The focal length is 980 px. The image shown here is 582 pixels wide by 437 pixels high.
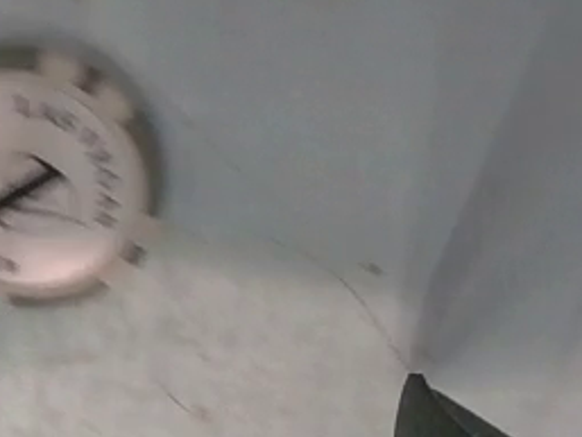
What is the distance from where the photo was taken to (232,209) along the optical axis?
0.470 feet

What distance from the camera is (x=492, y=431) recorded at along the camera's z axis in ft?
0.409

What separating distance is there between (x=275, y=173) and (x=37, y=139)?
0.034 metres

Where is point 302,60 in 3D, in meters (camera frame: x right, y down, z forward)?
(0.001, -0.021, 0.134)

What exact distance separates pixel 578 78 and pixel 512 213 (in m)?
0.021

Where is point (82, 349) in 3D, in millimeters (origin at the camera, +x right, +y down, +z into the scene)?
(-34, 21, 153)

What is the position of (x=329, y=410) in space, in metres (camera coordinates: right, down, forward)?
(0.006, 0.032, 0.160)

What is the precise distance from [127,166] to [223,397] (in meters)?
0.043

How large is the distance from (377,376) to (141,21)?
0.067 metres

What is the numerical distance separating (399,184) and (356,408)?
0.131 feet

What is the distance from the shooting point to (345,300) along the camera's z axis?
0.151m

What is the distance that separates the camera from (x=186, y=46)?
13.3 cm

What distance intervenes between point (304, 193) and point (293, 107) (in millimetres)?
13

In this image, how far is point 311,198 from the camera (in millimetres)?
143

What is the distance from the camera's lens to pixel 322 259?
0.485ft

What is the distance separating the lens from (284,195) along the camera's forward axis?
0.143m

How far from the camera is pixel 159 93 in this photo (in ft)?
0.443

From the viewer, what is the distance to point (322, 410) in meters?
0.160
